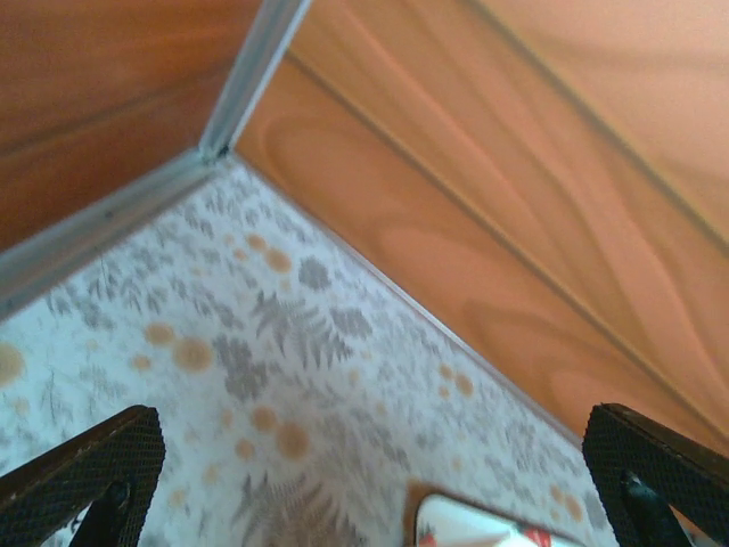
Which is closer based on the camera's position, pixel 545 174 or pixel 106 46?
pixel 106 46

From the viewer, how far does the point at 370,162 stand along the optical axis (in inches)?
26.79

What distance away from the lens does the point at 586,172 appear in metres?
0.591

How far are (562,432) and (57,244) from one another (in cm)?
83.1

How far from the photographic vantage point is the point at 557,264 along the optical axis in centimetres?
67.9

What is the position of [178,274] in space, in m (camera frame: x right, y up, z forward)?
(-0.224, -0.002, 0.531)

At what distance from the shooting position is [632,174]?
1.882 feet

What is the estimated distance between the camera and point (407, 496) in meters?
0.544

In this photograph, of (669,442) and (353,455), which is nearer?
(669,442)

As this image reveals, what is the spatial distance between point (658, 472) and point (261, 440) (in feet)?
1.511

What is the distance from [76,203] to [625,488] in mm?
584

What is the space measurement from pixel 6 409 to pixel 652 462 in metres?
0.462

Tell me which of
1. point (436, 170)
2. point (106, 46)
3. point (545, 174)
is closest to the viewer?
point (106, 46)

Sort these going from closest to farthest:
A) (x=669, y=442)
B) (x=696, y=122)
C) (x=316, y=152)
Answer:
(x=669, y=442), (x=696, y=122), (x=316, y=152)

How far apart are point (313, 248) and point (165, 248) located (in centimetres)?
22.5

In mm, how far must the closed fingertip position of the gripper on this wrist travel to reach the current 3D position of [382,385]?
539

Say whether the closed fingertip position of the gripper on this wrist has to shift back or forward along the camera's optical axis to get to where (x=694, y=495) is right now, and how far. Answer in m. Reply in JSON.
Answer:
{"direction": "back", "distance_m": 0.031}

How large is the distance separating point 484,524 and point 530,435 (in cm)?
21.3

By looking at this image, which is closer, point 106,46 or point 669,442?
point 669,442

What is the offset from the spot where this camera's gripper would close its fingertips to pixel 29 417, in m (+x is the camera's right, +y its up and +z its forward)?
(-0.286, -0.090, 0.277)

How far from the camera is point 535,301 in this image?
726 mm

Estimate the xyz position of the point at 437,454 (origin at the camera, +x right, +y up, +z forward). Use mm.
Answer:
(100, -249, 608)

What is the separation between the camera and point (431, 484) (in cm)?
57.4

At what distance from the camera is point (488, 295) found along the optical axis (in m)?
0.747

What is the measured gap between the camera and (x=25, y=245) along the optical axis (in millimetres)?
454

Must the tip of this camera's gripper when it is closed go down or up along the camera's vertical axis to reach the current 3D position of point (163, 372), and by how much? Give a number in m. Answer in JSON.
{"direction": "down", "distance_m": 0.070}

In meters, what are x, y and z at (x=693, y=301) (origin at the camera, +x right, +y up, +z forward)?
(0.478, -0.042, 0.641)
